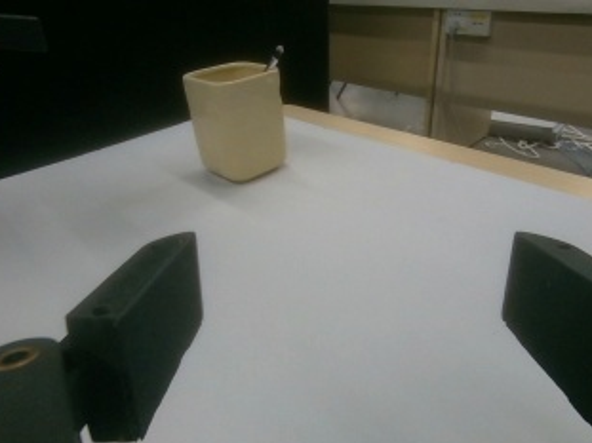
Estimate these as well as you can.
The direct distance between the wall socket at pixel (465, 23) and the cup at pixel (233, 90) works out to 1358 mm.
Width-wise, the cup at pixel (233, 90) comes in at 95 mm.
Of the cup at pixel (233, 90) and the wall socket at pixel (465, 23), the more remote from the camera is the wall socket.
